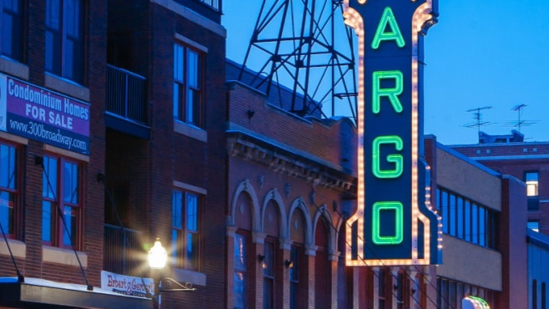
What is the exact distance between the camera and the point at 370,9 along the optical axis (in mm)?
42481

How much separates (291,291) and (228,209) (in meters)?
5.00

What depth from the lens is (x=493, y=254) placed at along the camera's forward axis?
5866 centimetres

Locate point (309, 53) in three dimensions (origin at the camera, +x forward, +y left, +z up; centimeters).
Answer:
(4442, -104, 304)

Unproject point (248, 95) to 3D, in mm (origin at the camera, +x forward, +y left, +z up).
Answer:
(39675, 701, 1573)

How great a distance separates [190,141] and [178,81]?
151 centimetres

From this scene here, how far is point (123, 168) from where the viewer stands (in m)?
34.8

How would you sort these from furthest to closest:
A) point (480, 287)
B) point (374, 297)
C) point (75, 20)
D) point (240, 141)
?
point (480, 287) → point (374, 297) → point (240, 141) → point (75, 20)

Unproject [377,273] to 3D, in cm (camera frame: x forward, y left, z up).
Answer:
(4786, -336, -387)

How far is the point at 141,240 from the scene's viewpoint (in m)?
34.4

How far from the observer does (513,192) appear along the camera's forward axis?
60962 mm

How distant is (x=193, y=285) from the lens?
3612 cm

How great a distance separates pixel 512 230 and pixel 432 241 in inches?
746

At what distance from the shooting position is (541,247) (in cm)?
6564

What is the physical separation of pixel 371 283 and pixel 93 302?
19.0 m

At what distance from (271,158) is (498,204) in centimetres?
2171

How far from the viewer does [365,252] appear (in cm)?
4292

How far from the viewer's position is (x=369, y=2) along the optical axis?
42585mm

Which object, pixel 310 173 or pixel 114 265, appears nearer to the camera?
pixel 114 265

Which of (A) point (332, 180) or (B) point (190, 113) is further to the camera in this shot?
(A) point (332, 180)

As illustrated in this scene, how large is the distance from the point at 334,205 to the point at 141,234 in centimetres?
1140

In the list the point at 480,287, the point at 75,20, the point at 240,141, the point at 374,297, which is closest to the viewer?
the point at 75,20

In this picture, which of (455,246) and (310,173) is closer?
(310,173)
